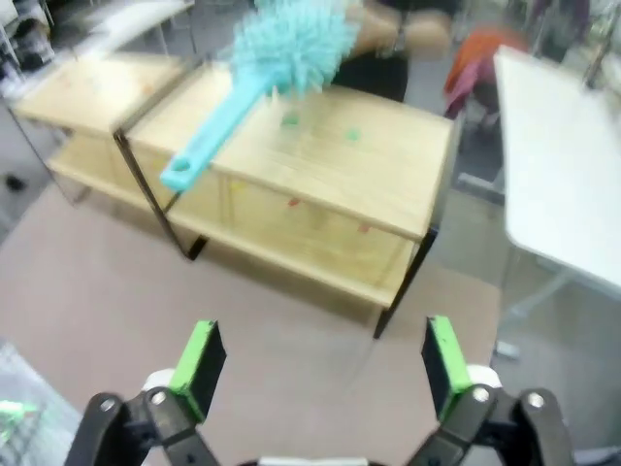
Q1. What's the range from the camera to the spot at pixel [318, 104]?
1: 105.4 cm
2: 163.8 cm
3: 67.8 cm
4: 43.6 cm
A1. 4

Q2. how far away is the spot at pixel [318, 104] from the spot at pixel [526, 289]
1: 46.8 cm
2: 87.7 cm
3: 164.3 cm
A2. 3

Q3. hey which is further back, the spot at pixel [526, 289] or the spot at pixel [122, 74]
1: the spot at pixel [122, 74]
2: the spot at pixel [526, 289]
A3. 2

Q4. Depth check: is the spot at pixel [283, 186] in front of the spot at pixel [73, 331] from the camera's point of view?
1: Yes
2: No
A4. 1

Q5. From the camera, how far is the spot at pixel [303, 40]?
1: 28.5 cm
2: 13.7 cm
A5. 1

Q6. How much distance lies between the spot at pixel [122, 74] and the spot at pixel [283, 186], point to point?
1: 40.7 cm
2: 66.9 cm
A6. 1

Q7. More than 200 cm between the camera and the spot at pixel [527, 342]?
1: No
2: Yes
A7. 1

